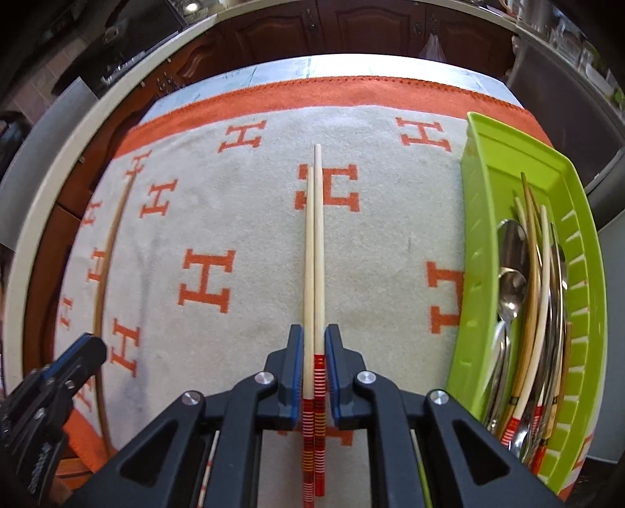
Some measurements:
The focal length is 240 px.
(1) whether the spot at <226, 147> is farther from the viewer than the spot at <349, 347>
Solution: yes
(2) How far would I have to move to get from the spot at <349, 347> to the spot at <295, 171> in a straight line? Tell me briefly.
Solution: Around 13.6 cm.
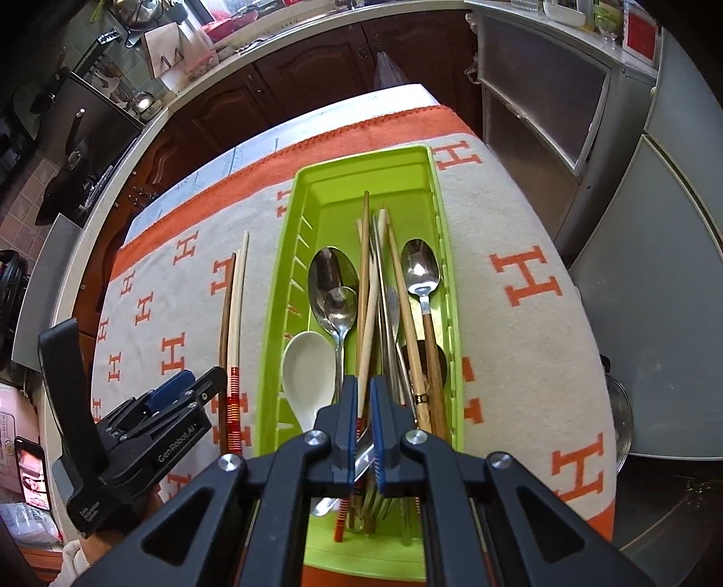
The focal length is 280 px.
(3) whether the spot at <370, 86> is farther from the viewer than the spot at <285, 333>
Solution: yes
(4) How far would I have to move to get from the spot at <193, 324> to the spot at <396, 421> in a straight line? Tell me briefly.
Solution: Around 25.4 cm.
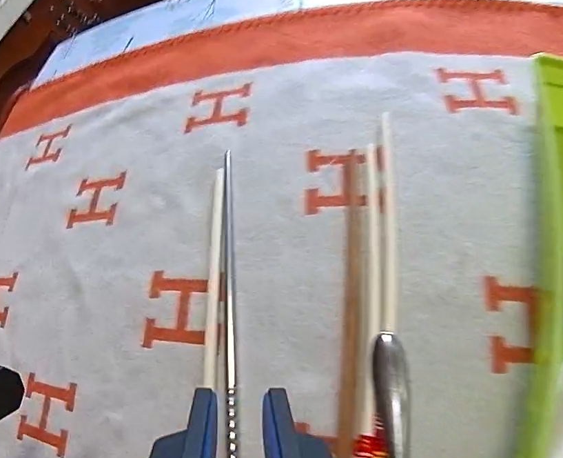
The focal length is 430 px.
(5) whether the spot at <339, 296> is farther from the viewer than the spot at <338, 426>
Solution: yes
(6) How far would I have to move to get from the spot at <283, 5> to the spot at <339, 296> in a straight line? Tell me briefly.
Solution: Around 28.3 cm.
